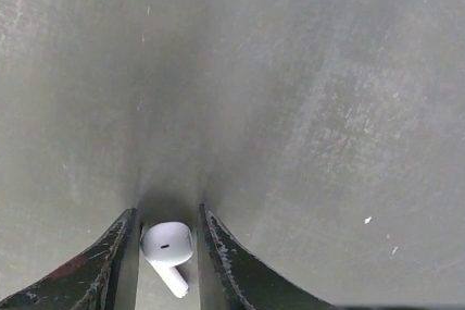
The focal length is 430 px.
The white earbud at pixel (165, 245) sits 1 cm from the gripper's fingertips.
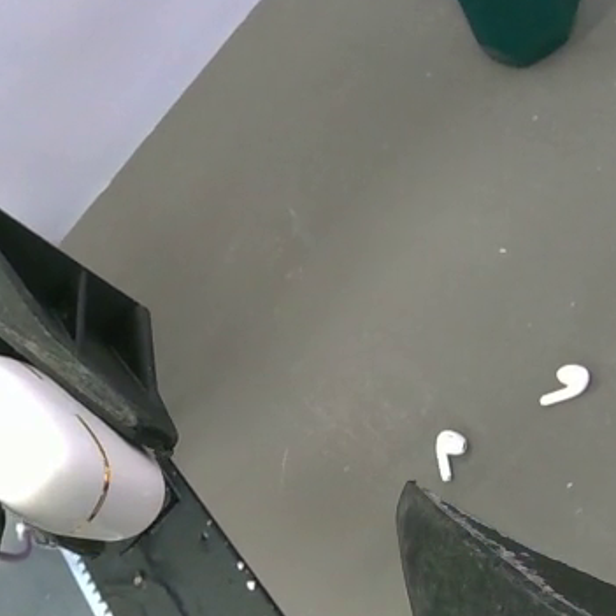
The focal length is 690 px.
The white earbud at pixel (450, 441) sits 34 cm from the gripper's fingertips.
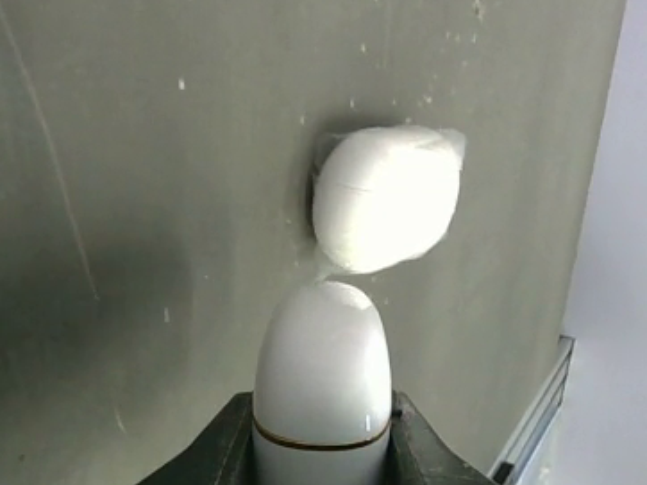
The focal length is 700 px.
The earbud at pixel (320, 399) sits 4 cm from the gripper's fingertips.
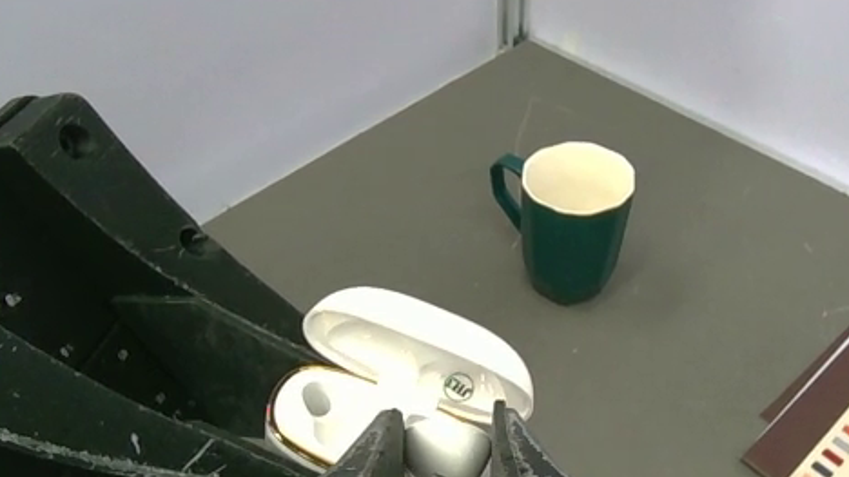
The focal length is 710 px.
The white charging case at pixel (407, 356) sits 2 cm from the gripper's fingertips.
